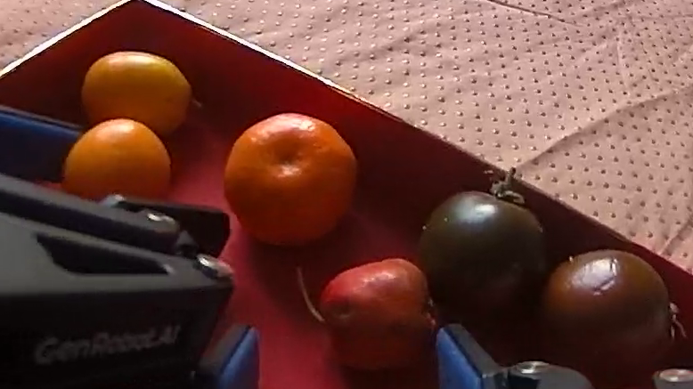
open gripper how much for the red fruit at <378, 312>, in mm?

That'd be about 27 millimeters.

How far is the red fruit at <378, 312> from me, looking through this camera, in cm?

Approximately 16.6 centimeters.

